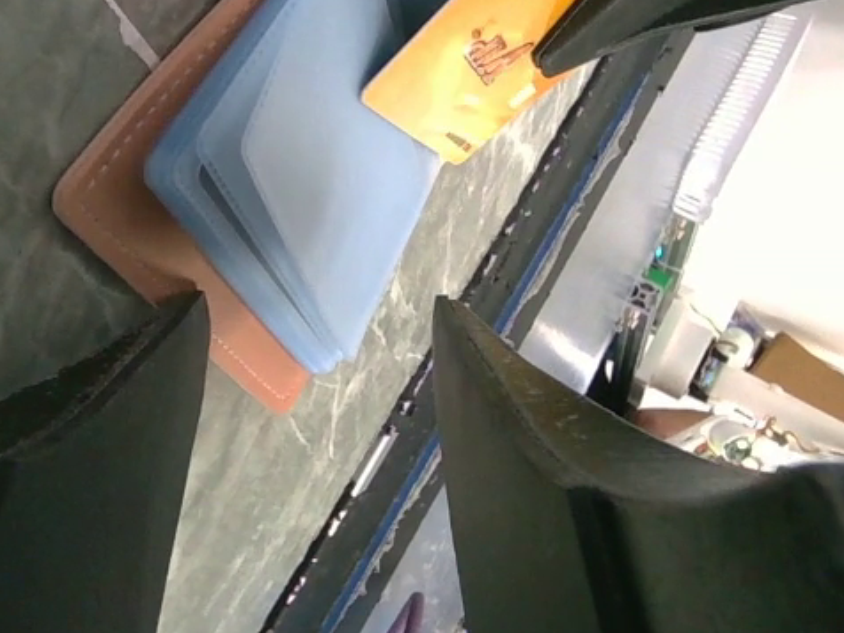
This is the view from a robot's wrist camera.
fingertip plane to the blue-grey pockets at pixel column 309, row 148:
2.5 cm.
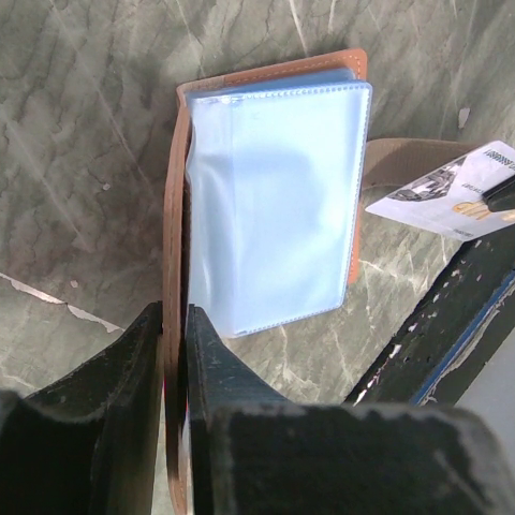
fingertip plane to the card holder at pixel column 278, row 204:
4.2 cm.
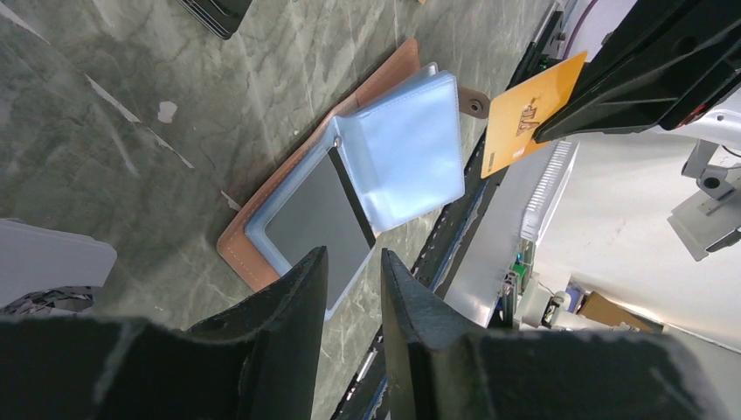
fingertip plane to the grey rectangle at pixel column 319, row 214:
3.5 cm.
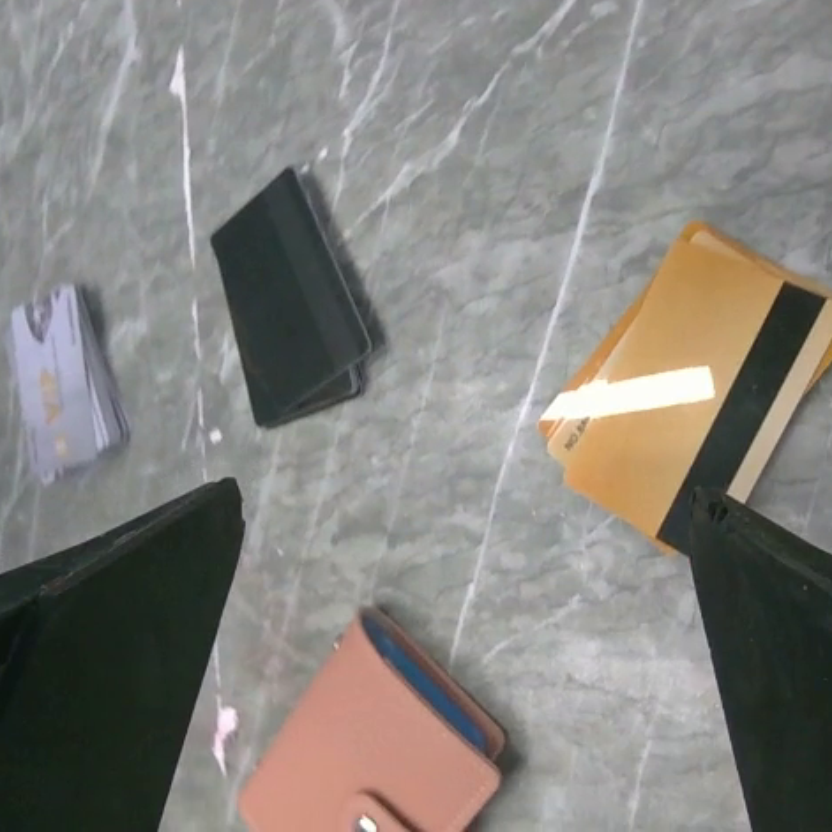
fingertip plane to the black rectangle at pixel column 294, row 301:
14.6 cm.
